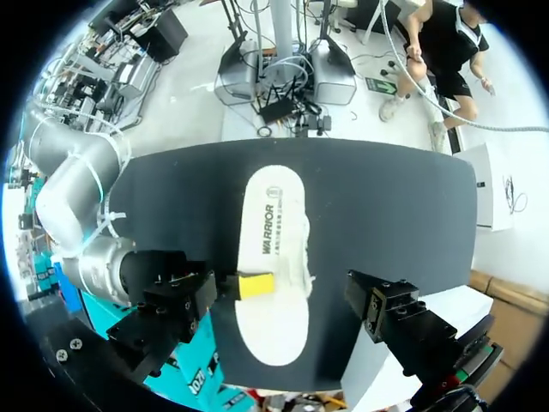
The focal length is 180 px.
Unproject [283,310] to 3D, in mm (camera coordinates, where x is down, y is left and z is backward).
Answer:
(111, -4, -184)

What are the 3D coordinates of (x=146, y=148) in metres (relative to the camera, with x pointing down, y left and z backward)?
(-0.521, 1.114, -1.139)

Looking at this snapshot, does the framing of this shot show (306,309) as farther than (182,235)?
No

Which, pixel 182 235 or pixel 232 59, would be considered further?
pixel 232 59

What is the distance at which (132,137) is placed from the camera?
1157mm

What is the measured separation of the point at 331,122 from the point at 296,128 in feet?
0.669

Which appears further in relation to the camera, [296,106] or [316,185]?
[296,106]

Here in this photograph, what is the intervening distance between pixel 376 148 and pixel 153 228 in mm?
533

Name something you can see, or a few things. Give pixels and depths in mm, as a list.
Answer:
- insole [273,249]: 189 mm

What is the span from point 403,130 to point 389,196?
1.135m

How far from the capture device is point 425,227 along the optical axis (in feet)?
1.023

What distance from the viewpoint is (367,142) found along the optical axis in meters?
0.322

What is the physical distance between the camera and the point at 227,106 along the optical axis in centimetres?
97.8

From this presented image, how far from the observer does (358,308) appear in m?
0.083

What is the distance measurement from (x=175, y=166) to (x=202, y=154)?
74mm

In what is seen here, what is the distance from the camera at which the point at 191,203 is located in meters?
0.349

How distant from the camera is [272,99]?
95.1 cm

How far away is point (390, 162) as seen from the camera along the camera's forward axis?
0.318 meters
